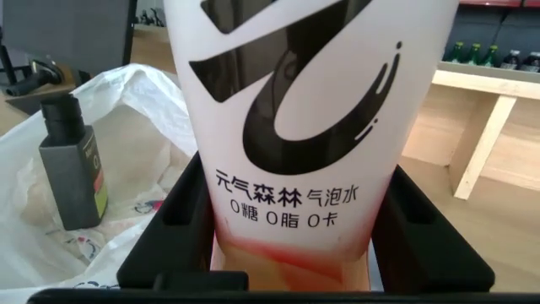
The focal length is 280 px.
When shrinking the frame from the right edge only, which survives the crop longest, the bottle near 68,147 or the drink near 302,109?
The bottle.
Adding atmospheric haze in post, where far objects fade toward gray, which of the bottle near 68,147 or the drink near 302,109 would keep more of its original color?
The drink.
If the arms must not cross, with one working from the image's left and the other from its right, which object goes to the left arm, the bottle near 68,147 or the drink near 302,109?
The bottle.
